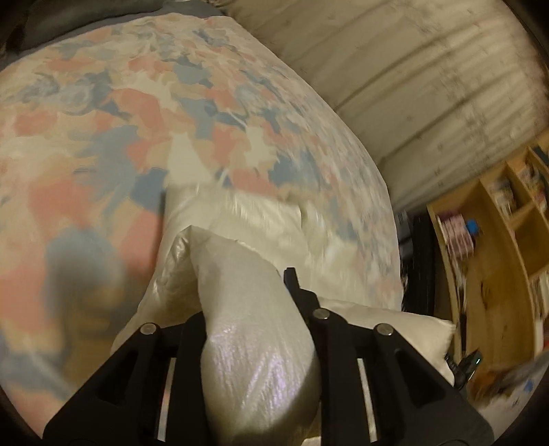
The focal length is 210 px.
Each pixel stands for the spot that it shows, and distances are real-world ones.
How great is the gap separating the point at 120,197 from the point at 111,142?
0.108m

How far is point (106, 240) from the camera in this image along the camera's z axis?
223 millimetres

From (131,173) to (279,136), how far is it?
469 millimetres

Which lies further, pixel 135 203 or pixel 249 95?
pixel 249 95

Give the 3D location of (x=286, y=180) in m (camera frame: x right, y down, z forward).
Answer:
(0.040, -0.112, 0.571)

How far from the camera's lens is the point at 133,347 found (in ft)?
0.177

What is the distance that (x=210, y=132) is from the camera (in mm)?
436

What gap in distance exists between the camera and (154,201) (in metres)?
0.298

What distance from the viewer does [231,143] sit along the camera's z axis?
473 mm

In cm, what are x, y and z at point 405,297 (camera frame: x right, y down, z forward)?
(100.3, 57.7, 129.4)

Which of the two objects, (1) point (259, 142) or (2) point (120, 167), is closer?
(2) point (120, 167)

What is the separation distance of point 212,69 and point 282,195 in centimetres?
46.8

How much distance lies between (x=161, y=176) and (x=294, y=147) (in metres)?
0.471

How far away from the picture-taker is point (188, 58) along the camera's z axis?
1.524 feet

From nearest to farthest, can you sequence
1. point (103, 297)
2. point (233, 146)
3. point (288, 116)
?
point (103, 297)
point (233, 146)
point (288, 116)

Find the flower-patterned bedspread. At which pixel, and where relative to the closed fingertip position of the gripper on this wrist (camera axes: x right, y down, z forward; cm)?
(103, 120), offset (-30.2, -21.5, 12.5)

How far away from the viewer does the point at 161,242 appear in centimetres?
27.3

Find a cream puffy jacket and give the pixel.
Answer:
[240,220]

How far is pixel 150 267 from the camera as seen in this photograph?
258 millimetres
